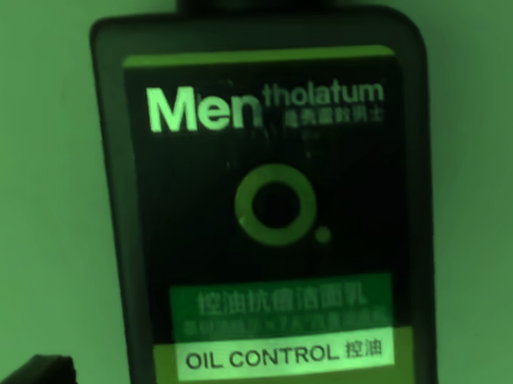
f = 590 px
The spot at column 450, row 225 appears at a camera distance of 14.6 centimeters.
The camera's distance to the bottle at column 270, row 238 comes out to 12.0 centimeters.
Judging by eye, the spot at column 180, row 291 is 12.5 centimeters from the camera.
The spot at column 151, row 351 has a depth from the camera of 13.2 centimeters.
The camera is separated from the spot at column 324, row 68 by 11.1 centimeters.
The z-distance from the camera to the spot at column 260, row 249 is 12.2 centimeters.
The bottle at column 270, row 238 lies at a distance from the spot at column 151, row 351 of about 3.7 centimeters.
